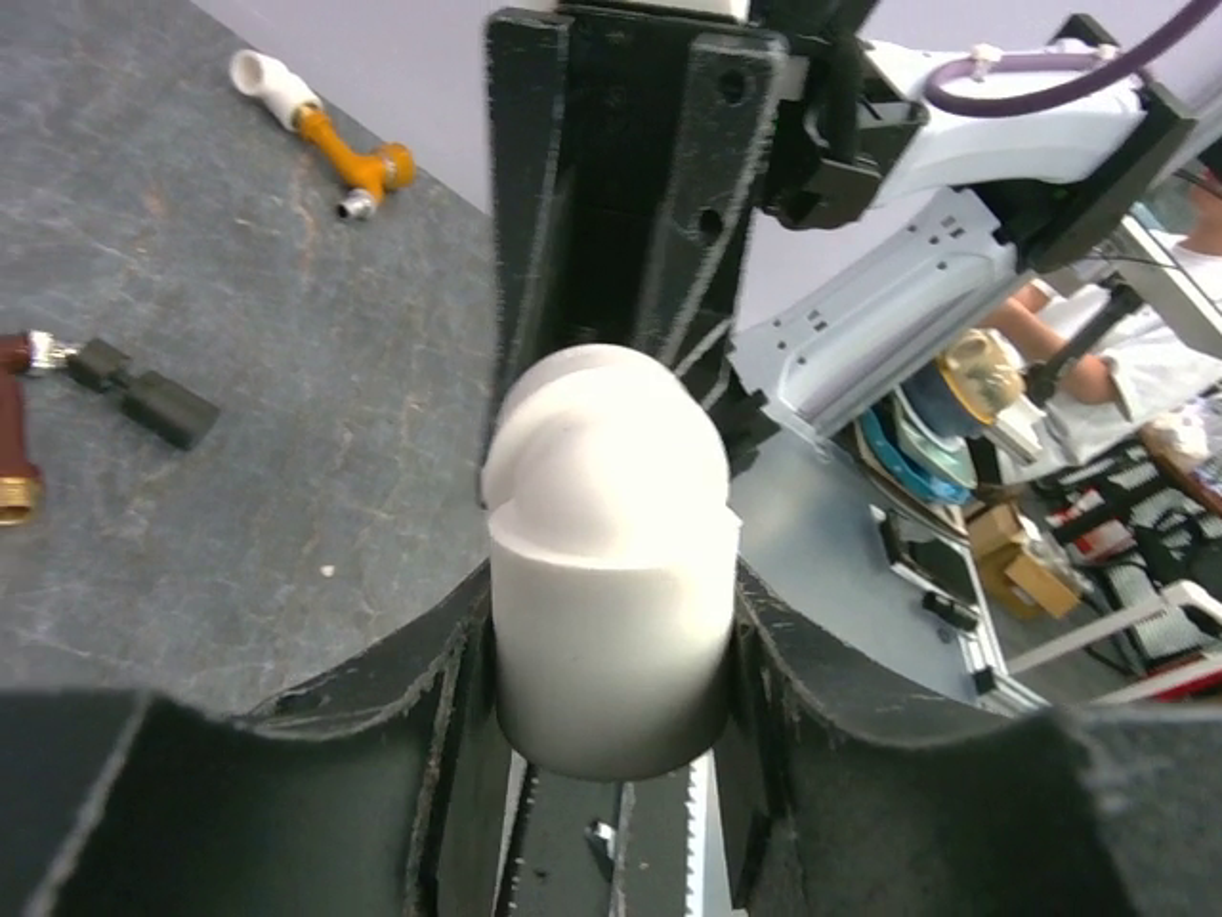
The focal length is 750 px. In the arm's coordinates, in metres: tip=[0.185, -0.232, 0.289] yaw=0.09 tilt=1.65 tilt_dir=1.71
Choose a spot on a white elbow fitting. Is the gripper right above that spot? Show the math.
White elbow fitting: at (613, 526)
Spot straight below the gripper: (244, 893)
Gap right in the image ≈ -0.024 m, ignoring height (the point only appears right of the landing spot because of the viewpoint)
Gap up in the image ≈ -0.029 m, ignoring height (the point only appears above the landing spot because of the viewpoint)
Image right, in the arm's axes = (cos(yaw), sin(yaw)) = (cos(0.09), sin(0.09)) = (0.996, 0.090)
Image up, in the arm's axes = (-sin(yaw), cos(yaw)) = (-0.090, 0.996)
Move = gap right · image right + gap up · image up = -0.024 · (0.996, 0.090) + (-0.029) · (-0.090, 0.996) = (-0.021, -0.031) m
Goal = tip + move = (0.185, -0.232) + (-0.021, -0.031) = (0.164, -0.263) m
Distance to move = √((-0.021)² + (-0.031)²) = 0.037 m
Lined up (within 0.02 m)? 0.037 ≥ 0.02, so no
